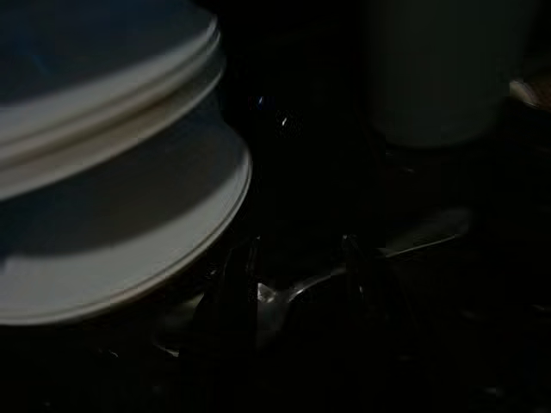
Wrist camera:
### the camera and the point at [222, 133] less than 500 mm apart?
yes

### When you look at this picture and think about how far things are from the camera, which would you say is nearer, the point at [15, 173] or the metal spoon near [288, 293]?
point at [15, 173]

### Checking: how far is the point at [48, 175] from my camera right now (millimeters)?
140

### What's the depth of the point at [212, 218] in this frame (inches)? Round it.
9

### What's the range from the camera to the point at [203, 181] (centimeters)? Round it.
24

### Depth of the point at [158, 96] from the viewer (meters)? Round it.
0.16

